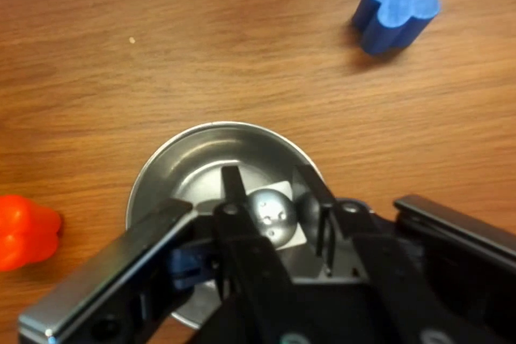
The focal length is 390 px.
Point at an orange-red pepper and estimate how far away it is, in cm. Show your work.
Pixel: (7, 240)
Endpoints: (2, 270), (19, 196)
Span in pixels = sqrt((19 - 2)^2 + (270 - 196)^2) = 76 px
Real span: about 4.6 cm
Distance = focal length * real span / span in pixels = 390 * 4.6 / 76 = 23.6 cm
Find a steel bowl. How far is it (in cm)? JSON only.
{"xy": [179, 174], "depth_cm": 27.1}
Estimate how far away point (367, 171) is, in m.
0.271
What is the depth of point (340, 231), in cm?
11.4
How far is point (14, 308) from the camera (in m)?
0.292
